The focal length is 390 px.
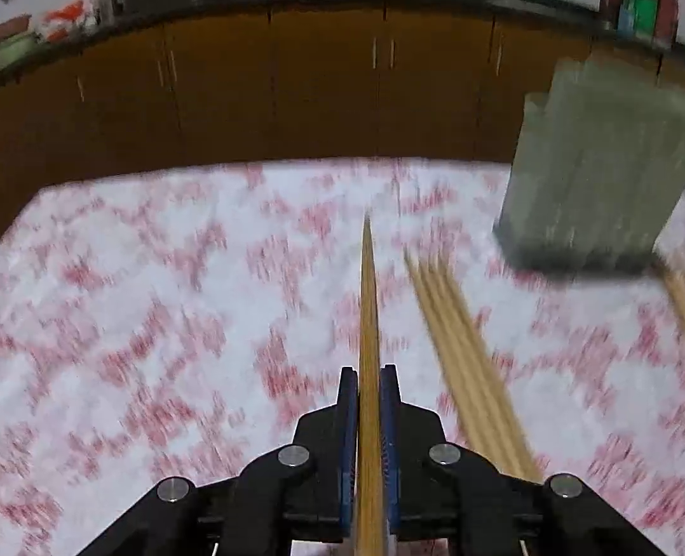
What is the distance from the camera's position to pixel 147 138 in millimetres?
1343

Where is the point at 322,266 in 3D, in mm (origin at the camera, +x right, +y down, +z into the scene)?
(-13, -7, 257)

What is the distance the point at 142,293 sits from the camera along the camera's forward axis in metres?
0.238

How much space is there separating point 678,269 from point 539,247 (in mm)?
169

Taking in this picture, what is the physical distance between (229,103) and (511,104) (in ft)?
3.407

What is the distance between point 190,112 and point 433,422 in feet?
4.861

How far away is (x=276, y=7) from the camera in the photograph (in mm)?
1049

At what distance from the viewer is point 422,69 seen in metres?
1.200

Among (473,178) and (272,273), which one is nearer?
(272,273)

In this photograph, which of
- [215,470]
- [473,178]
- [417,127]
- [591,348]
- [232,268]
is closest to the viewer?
[215,470]

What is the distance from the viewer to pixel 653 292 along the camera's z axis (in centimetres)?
23.5

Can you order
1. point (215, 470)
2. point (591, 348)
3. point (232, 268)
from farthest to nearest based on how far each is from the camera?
point (232, 268) → point (591, 348) → point (215, 470)

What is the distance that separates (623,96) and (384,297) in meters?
0.185

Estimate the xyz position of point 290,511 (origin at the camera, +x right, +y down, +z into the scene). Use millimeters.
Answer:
(-11, 45, 65)

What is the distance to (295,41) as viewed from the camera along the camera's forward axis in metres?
1.132

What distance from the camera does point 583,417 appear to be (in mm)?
169

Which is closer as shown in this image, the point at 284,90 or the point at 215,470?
the point at 215,470

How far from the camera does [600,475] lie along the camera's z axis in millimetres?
144

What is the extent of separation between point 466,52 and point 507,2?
29.7 cm

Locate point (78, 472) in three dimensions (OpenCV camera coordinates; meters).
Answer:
(-0.136, 0.097, 0.147)

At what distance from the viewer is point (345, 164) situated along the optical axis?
35.9 cm

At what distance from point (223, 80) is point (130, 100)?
38.9 cm

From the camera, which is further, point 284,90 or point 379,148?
point 379,148
